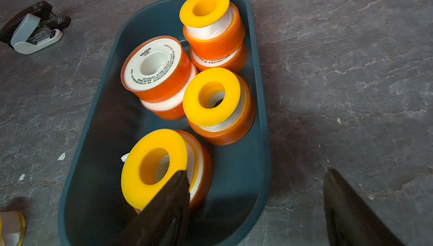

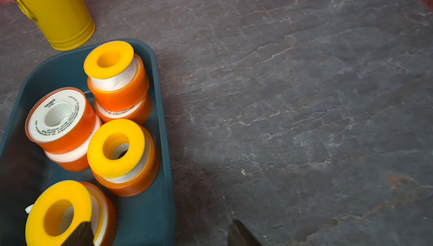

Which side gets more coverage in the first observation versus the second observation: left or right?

left

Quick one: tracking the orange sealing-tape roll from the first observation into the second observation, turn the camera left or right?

left

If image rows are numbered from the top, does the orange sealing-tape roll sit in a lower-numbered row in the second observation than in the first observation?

no

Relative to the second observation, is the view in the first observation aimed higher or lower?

lower

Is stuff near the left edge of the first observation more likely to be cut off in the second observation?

yes

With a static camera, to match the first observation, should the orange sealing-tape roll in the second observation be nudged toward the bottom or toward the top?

toward the top

